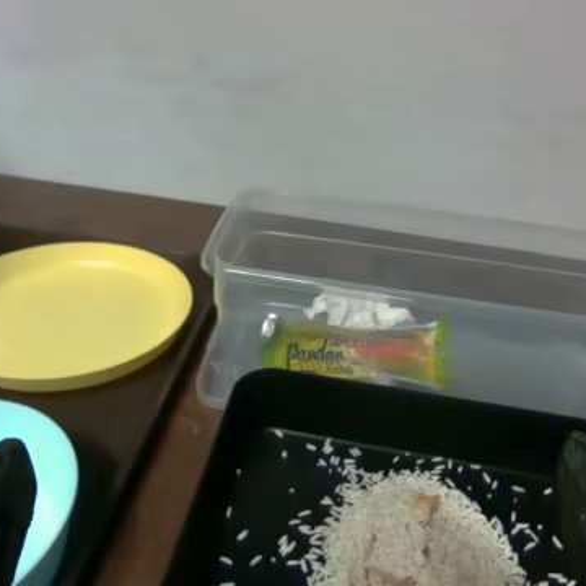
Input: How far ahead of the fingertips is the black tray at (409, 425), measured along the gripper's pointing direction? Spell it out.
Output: Seventeen centimetres
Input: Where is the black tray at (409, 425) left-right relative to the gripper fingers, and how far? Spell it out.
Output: Seven centimetres to the right
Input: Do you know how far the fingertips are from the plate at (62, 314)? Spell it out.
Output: Thirty-five centimetres
